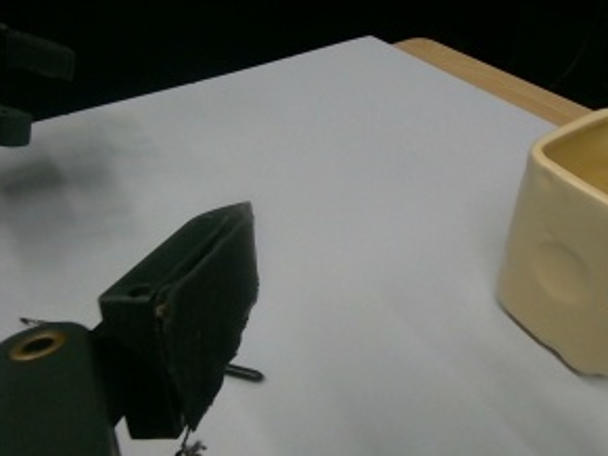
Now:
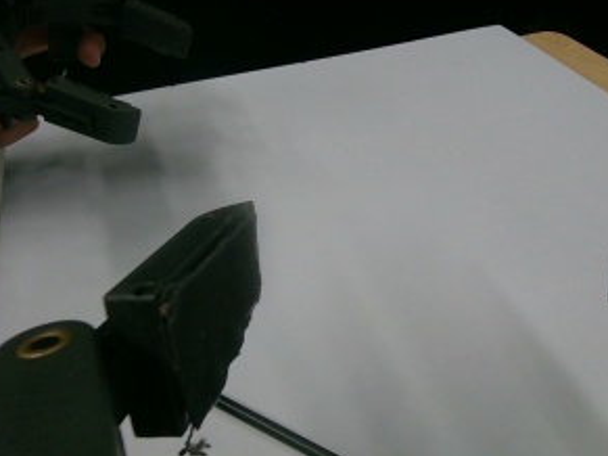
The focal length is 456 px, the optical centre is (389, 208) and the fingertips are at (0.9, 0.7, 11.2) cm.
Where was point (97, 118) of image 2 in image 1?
out of view
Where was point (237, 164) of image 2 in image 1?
[137, 172]
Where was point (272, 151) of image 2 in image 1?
[168, 157]
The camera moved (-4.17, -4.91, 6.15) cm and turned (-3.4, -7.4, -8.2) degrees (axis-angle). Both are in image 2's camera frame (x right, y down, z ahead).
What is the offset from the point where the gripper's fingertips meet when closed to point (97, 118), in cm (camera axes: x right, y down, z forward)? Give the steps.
In image 1: out of view, so can't triangulate
Depth by eye: about 21.7 cm
Right of the camera: about -14.1 cm
Down from the camera: about -4.3 cm
From the fingertips = (right, down, depth) - fingertips = (-14.1, -4.3, 21.7) - (0.9, 0.7, 11.2) = (-15.0, -5.0, 10.5) cm
If I closed now, would that point be between the fingertips? no
